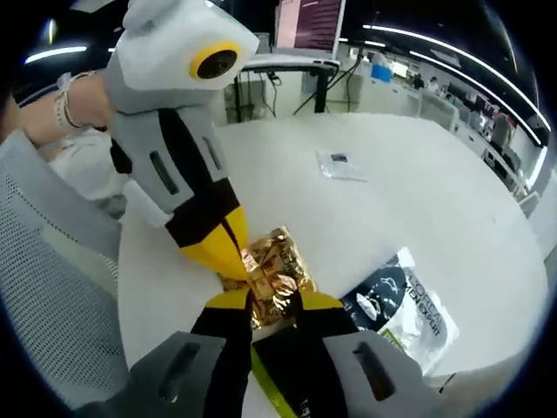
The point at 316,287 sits 127mm from the camera.
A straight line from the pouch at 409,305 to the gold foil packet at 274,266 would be 119mm long.
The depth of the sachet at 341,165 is 234mm.
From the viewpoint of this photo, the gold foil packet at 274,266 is 134mm away.
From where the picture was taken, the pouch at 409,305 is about 106mm away.
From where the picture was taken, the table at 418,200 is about 194mm away.
